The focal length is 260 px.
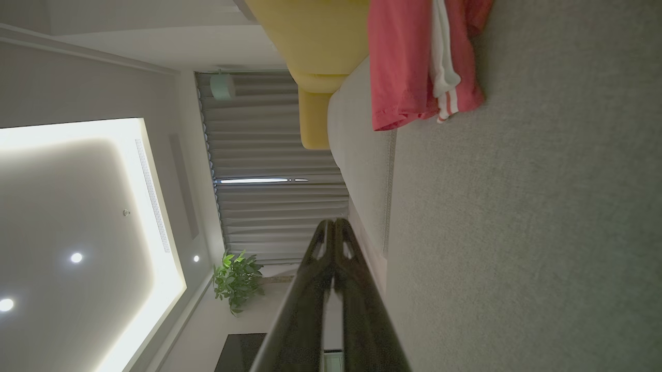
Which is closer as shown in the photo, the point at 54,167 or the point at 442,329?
the point at 442,329

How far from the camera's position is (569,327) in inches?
4.59

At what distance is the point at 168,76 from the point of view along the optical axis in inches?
122.49

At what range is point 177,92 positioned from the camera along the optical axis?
3.271 m

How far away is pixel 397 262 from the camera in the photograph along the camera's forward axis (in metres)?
0.365

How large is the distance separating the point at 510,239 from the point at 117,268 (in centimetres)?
333.0

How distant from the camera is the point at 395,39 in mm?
202

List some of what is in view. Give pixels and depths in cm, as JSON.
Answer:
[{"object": "red folded garment", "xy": [414, 57], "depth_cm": 17.8}]

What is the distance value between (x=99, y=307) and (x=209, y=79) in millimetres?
2850

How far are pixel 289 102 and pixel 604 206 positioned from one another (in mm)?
3700

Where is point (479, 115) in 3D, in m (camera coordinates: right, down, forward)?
(0.103, -0.064, 0.176)

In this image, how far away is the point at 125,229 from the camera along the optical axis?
103.80 inches

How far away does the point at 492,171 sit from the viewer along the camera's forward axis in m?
0.164

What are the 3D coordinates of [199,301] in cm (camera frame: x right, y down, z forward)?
(-186.0, 134.4, 357.2)

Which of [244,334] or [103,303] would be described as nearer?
[103,303]

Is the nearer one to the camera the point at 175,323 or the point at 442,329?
the point at 442,329

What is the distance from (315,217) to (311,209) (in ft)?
0.452

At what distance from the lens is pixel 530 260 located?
0.137 metres
